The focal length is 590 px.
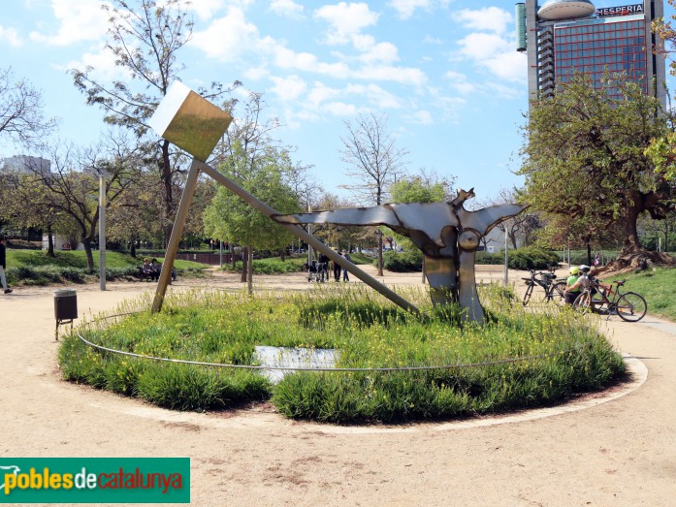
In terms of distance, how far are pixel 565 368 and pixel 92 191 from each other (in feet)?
116

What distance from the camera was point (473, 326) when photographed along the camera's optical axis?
829 cm

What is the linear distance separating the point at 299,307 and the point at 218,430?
4.60 metres

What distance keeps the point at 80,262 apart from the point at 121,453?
34571 millimetres

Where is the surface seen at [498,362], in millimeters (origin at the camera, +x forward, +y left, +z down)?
(6453, -1762, 1196)

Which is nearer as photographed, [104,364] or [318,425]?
[318,425]

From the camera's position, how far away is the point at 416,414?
584cm

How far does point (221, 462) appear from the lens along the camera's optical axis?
4560 millimetres

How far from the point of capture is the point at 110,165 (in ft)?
103

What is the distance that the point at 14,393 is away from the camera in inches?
267

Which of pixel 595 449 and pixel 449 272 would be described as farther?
pixel 449 272

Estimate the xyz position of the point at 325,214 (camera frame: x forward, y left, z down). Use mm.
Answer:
(9279, 198, -610)

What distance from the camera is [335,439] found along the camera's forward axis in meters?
5.15

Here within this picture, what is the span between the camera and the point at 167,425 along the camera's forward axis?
218 inches

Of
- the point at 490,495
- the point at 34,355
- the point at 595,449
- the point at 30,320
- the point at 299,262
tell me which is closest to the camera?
the point at 490,495

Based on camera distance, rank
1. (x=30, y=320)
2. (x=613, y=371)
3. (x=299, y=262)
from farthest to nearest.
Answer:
(x=299, y=262)
(x=30, y=320)
(x=613, y=371)

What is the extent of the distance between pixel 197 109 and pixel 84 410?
542 cm

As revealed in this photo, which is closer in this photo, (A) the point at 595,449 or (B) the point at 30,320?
(A) the point at 595,449

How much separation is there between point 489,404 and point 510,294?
5709 mm

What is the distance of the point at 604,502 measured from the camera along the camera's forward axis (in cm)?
381

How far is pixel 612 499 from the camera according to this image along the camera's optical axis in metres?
3.85

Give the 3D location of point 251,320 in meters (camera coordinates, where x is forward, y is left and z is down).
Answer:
(8.96, 1.31, 1.02)

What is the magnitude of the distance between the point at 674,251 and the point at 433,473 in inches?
2780
